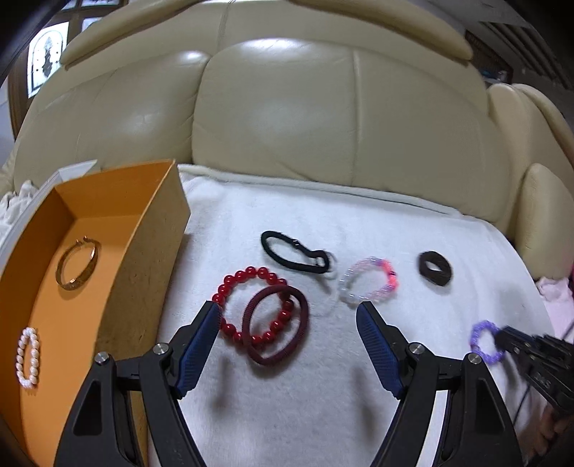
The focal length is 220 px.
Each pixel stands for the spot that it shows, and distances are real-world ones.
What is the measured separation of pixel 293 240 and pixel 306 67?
259mm

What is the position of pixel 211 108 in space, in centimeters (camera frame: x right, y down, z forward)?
(-11.5, -20.9, 27.3)

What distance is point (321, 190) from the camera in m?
0.282

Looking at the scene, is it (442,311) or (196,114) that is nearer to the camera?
(442,311)

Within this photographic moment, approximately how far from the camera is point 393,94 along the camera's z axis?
0.240m

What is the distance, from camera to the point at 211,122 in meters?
0.277

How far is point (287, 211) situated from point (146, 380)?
0.689ft

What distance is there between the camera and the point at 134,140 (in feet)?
0.875

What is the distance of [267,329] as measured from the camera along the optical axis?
0.468ft

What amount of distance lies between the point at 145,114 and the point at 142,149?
2.50 inches

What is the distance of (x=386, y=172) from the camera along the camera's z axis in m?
0.274

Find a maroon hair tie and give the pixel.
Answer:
(276, 325)

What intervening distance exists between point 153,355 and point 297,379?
0.090 m

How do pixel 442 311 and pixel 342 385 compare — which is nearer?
pixel 342 385

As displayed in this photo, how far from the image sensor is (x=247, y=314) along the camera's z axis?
0.139 metres

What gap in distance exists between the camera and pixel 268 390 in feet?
0.375

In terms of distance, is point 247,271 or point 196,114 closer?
point 247,271

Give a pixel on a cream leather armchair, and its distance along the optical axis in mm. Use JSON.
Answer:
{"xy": [287, 115], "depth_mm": 257}

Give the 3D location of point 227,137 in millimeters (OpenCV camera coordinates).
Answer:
(-84, -155, 277)
